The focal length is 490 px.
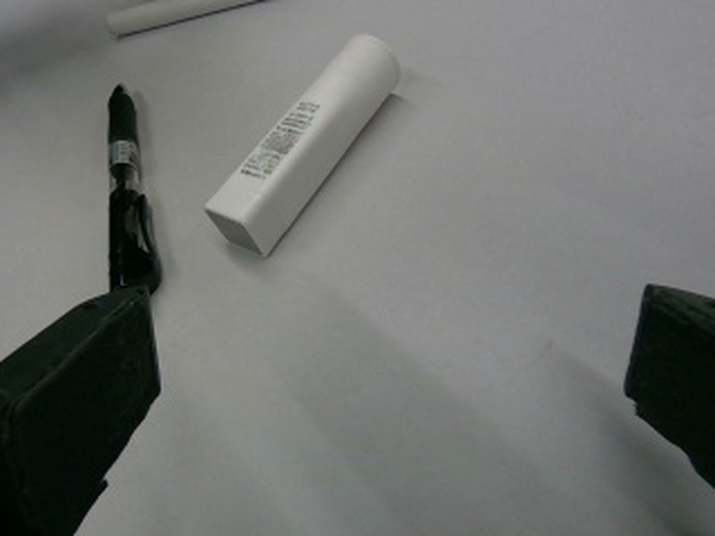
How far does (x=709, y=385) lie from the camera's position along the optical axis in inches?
2.69

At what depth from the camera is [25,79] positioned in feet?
0.94

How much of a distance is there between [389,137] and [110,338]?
0.13 m

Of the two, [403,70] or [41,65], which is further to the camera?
[41,65]

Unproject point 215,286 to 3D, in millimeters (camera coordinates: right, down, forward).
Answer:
(-46, 6, 156)

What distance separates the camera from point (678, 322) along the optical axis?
0.233ft

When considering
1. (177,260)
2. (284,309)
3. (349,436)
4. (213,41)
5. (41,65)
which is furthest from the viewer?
(41,65)

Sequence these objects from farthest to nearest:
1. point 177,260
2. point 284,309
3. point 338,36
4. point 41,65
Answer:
point 41,65, point 338,36, point 177,260, point 284,309

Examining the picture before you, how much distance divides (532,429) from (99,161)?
206 millimetres

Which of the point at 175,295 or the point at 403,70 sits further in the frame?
the point at 403,70

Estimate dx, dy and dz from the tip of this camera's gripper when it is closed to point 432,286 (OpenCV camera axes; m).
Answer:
(0.015, -0.001, 0.025)

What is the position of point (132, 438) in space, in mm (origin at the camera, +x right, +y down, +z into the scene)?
(-61, 47, 130)

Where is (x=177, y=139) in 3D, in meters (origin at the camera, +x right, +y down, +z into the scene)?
(-0.079, -0.056, 0.210)

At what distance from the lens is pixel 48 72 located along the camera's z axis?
28.5 cm

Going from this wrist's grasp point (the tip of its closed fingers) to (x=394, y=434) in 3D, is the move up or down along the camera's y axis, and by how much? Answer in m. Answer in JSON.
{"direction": "down", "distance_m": 0.033}

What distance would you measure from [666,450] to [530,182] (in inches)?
3.22

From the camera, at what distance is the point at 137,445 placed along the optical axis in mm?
130

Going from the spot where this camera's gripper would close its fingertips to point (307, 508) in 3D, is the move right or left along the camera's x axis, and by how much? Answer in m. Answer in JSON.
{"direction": "left", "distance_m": 0.018}

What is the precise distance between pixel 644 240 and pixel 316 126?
10.2cm

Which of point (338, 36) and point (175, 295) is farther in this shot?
point (338, 36)

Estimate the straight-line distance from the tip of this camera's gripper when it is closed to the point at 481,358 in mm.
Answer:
31

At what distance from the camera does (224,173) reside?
0.620 feet

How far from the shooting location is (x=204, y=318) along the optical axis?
0.492 ft

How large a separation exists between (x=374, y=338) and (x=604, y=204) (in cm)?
7.6

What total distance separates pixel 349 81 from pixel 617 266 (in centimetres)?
10.4

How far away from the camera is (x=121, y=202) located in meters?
0.18

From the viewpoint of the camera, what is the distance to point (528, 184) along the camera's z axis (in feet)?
0.50
